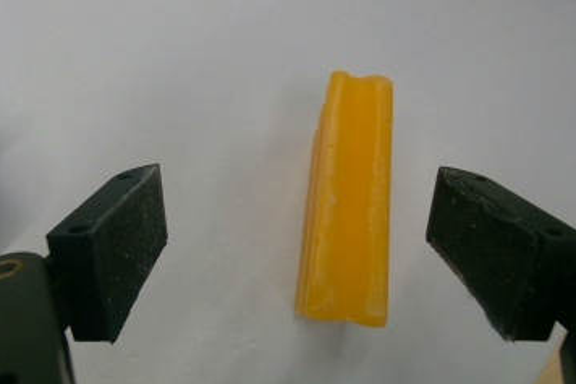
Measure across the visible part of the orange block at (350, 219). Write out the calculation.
Physical span ≈ 10.4 cm
Edge pixels: (341, 320), (363, 78)
Span in pixels = √((363 − 341)² + (320 − 78)²) = 243 px
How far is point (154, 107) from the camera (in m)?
0.231
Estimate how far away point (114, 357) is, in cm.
18.4
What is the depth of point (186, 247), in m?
0.202
